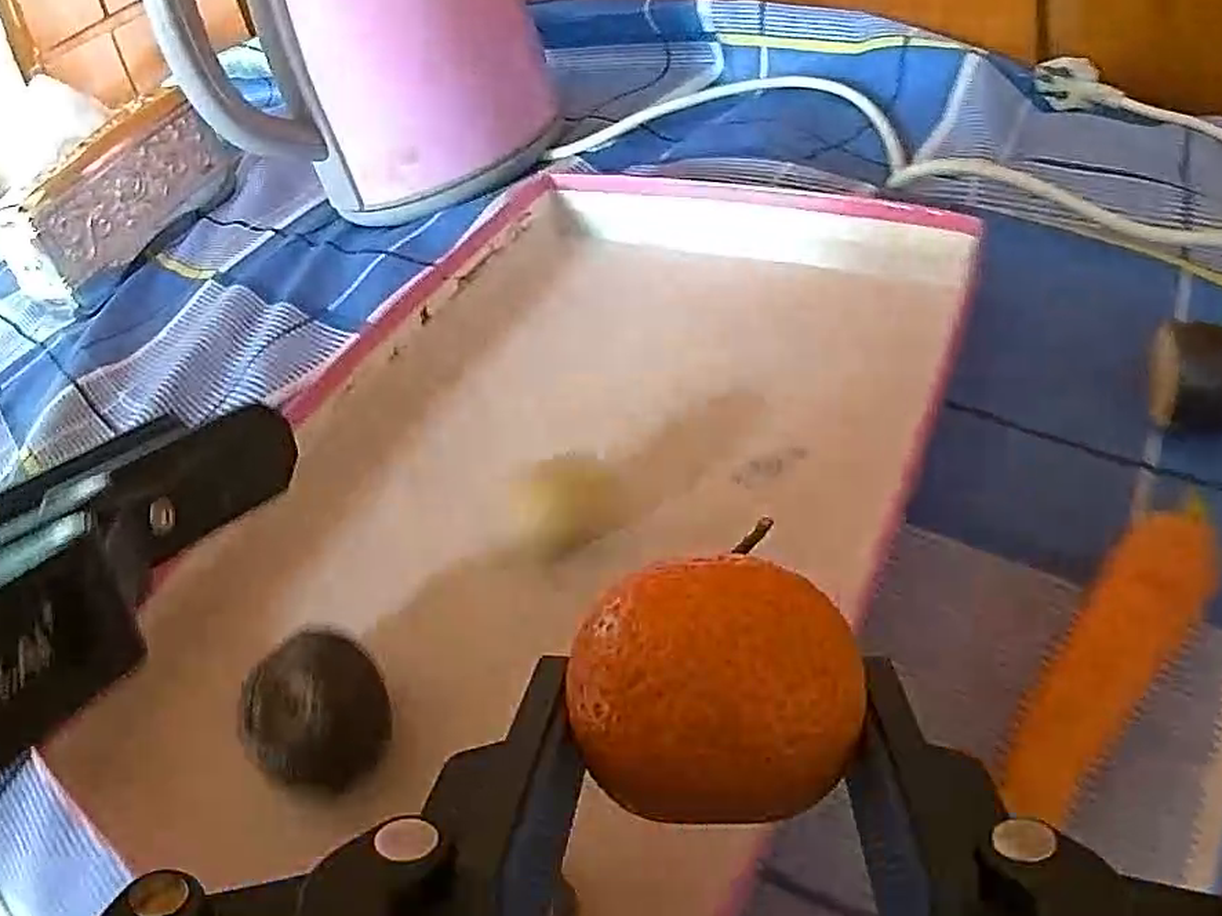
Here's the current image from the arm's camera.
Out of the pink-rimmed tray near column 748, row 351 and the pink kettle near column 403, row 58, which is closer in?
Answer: pink-rimmed tray
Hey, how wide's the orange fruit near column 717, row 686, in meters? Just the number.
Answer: 0.036
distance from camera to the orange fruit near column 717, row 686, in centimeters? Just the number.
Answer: 9.3
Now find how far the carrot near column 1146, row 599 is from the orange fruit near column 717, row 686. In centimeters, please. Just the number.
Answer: 12.7
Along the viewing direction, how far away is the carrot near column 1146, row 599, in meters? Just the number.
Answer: 0.172
